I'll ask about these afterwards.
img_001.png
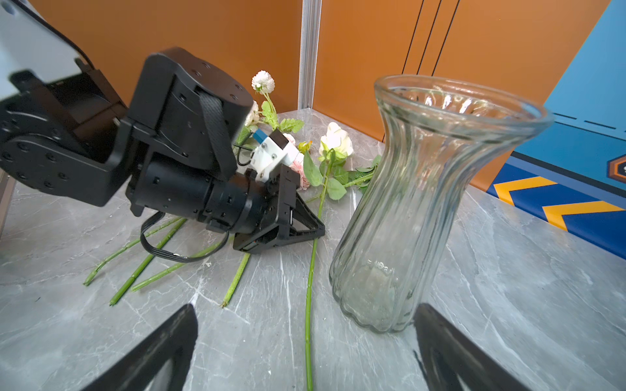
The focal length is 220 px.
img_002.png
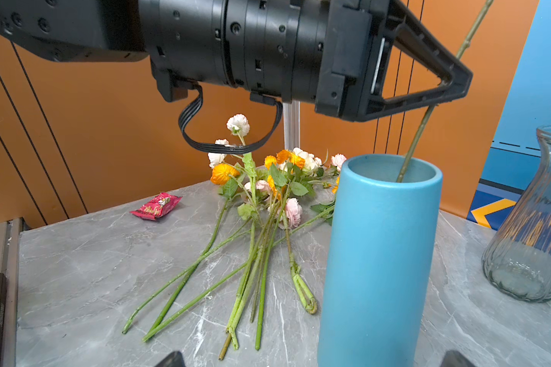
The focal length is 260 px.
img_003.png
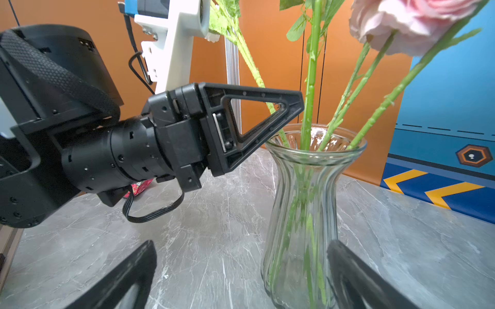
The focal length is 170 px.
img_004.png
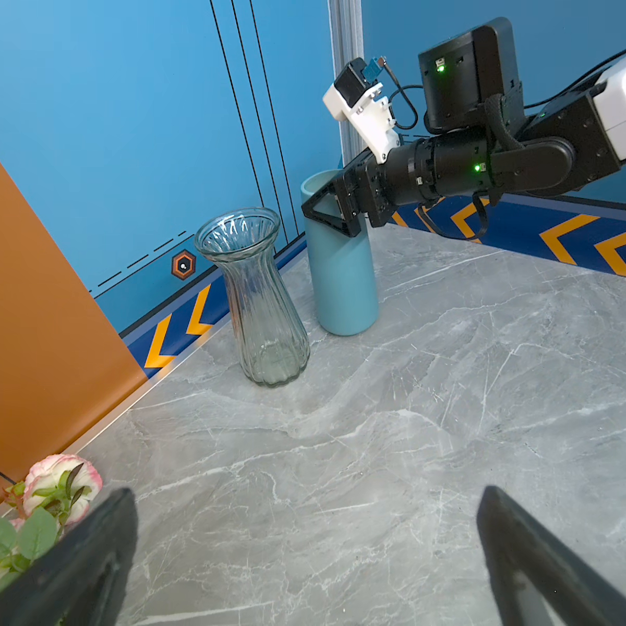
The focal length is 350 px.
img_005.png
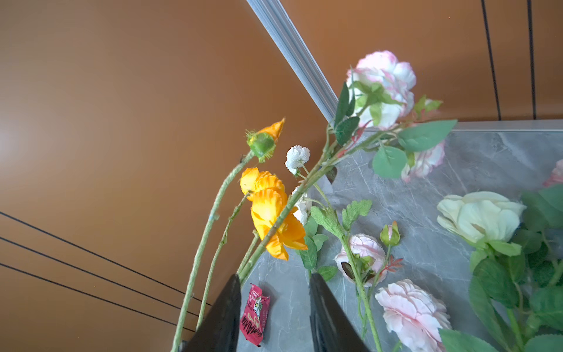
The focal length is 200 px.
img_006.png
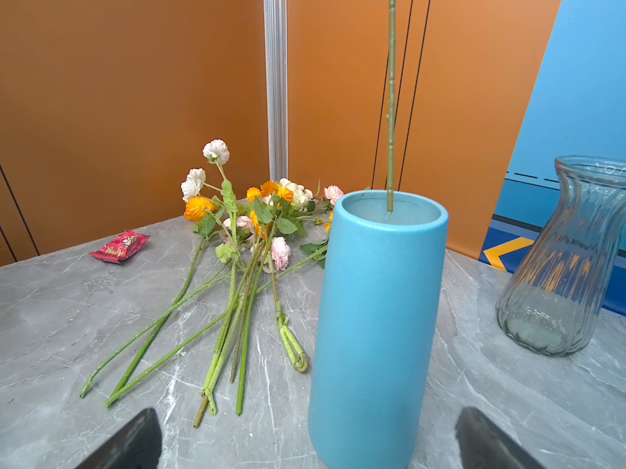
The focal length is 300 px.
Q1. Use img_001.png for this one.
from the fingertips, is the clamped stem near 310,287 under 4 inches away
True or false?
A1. false

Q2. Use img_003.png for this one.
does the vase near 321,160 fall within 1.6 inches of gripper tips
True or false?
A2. false

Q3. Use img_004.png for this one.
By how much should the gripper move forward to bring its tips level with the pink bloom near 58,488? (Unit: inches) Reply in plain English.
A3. Only counting the approach direction, the pink bloom near 58,488 is forward of the fingertip plane by 8.3 inches.

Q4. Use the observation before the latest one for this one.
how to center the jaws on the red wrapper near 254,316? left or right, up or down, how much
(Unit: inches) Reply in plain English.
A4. Centering the claw on the red wrapper near 254,316 means moving it 1.4 inches to the left and 13.1 inches down.

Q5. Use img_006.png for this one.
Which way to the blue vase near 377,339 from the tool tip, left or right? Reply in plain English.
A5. Measured against the claw, the blue vase near 377,339 lies right.

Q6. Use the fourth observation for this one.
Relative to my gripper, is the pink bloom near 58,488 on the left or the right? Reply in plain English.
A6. In the photo, the pink bloom near 58,488 is found to the left of the gripper.

